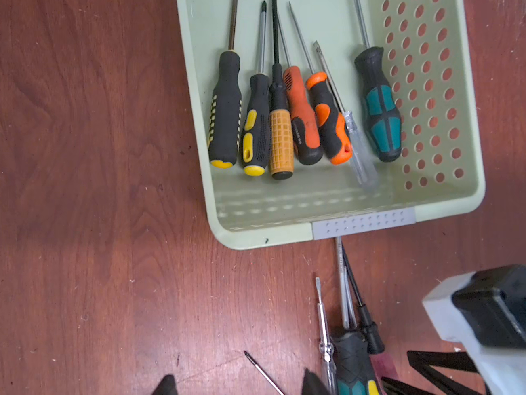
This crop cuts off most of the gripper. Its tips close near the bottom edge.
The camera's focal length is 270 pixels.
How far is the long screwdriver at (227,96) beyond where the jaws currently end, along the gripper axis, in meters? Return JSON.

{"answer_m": 0.190}

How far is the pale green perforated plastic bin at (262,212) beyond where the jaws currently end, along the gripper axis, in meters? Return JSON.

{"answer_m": 0.170}

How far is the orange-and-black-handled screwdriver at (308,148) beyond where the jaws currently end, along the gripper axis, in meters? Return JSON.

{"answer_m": 0.184}

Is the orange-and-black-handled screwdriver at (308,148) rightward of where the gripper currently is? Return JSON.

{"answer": true}

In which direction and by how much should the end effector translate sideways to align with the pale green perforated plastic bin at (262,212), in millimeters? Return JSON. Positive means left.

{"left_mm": -22}

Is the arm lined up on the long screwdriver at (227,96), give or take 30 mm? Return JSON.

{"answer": false}

